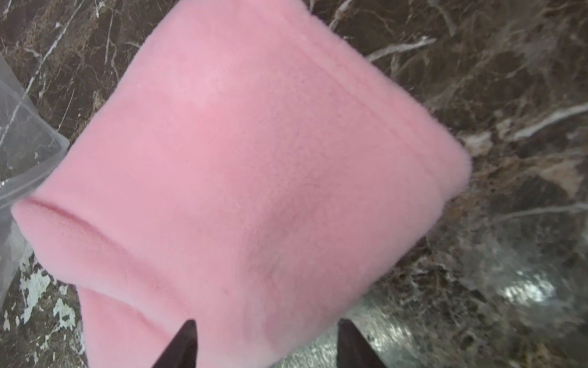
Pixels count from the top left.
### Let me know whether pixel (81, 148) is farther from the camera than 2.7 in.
yes

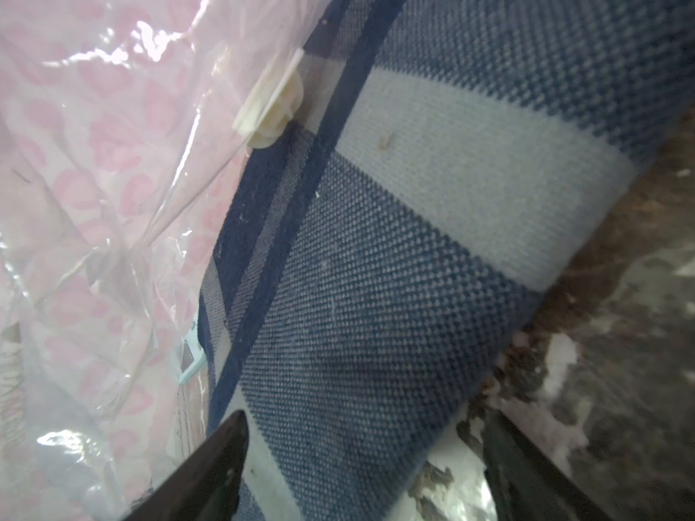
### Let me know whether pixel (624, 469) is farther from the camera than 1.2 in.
yes

